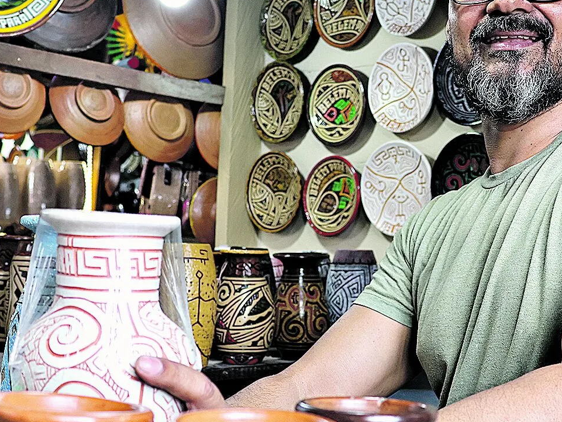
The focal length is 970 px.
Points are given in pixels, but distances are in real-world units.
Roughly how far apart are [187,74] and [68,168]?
95cm

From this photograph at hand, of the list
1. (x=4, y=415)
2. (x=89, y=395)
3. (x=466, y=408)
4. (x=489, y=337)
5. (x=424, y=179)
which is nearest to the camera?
(x=4, y=415)

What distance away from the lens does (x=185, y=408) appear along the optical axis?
1.09 meters

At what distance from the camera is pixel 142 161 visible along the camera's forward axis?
5.07 meters

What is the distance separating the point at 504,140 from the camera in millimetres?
1990

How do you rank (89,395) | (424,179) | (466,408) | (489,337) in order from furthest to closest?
1. (424,179)
2. (489,337)
3. (466,408)
4. (89,395)

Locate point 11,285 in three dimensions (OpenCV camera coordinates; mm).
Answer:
(-754, 215, 2892)

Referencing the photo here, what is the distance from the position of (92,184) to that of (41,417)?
4414 millimetres

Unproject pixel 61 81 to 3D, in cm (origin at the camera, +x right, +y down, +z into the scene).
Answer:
(-98, -58, 463)

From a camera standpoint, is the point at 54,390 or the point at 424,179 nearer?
the point at 54,390

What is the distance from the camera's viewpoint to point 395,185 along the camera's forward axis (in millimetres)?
4511

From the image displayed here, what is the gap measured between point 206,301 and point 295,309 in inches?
20.3

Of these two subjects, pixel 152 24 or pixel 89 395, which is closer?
pixel 89 395

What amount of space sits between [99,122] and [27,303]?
3.38 meters

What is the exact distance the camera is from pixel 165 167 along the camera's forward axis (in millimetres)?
5158

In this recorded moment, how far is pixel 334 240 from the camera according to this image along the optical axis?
4.85 m

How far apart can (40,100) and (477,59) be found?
285 cm

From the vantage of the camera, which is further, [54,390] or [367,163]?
[367,163]

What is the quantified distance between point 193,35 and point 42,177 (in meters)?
1.23

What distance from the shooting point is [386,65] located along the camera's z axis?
460 centimetres

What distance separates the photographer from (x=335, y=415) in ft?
2.41

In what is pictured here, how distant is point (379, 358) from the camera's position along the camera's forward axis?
201 cm

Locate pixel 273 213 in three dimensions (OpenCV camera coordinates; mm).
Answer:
(-34, 16, 5132)
